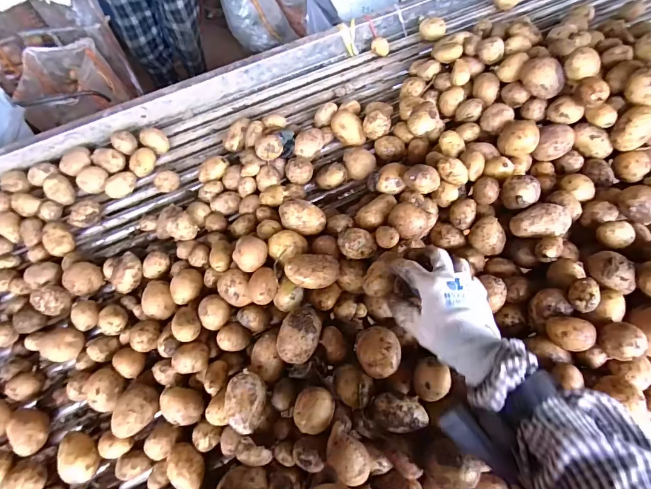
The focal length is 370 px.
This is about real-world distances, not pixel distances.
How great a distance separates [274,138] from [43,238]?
1.340ft

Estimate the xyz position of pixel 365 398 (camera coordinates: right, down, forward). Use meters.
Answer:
(0.046, 0.177, 0.429)

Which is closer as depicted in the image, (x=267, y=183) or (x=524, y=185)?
(x=524, y=185)

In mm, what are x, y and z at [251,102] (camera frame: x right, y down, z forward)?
(-148, -284, 747)

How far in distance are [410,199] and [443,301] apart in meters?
0.224

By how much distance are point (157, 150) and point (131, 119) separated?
0.096m

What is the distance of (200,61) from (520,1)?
119.4 cm

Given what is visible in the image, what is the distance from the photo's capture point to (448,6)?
0.794 metres

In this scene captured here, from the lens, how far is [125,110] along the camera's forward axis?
2.286 feet

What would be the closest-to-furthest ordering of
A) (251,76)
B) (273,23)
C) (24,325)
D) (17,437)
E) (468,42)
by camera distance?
(17,437) < (24,325) < (468,42) < (251,76) < (273,23)

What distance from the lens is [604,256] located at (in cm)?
46.5

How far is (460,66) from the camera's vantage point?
629mm

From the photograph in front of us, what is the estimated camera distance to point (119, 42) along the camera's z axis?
1580 mm

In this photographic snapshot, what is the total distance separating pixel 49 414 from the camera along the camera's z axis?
0.508m

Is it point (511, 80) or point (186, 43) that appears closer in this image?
point (511, 80)

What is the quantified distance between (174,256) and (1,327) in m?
0.256

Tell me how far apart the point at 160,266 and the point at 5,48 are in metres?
1.674

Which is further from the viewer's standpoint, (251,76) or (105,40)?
(105,40)

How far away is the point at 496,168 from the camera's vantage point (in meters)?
0.549

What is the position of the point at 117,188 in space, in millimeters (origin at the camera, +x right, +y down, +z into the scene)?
(-364, -98, 653)

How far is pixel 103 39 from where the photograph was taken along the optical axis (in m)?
1.554

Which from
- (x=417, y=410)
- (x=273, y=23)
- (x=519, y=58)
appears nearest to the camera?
(x=417, y=410)

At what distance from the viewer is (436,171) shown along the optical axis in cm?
54.8
